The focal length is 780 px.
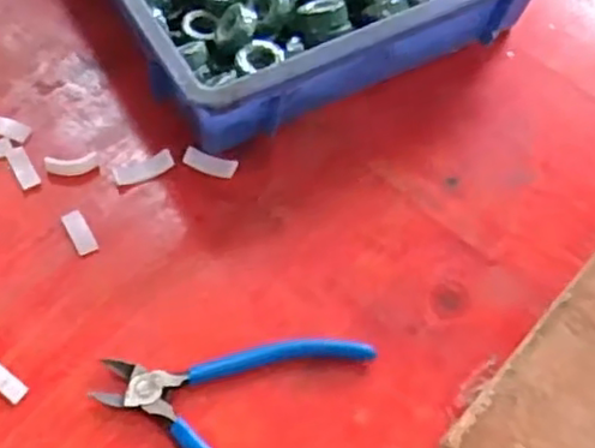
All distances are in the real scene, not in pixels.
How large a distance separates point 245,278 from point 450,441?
0.460 ft

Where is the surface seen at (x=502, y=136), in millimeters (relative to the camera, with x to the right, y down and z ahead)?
(132, -58, 527)

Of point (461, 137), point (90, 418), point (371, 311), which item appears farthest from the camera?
point (461, 137)

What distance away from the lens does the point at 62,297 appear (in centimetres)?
44.3

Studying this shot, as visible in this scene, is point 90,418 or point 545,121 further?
point 545,121

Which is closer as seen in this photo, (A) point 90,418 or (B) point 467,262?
(A) point 90,418

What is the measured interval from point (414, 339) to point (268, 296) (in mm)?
86

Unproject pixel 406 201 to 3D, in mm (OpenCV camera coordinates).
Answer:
(66, -14, 493)

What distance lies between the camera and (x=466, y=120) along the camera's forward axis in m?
0.53

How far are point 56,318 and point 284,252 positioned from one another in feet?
0.45

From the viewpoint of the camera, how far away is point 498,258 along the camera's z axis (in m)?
0.48

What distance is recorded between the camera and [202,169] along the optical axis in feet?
1.63

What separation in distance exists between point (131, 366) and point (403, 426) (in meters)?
0.15

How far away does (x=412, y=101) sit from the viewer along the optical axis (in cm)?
53.2

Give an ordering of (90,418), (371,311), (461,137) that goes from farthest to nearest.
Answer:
(461,137) → (371,311) → (90,418)

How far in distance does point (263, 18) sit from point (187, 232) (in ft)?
0.50

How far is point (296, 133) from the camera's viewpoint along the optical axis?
511mm

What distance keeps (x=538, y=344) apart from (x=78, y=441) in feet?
0.84

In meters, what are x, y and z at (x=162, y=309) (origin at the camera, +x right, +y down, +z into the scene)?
(-0.078, 0.049, 0.442)

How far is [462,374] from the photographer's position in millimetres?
448

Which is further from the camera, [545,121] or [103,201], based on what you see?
[545,121]

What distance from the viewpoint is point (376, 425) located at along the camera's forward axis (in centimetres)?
42.8

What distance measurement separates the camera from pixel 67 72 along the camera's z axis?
1.692ft
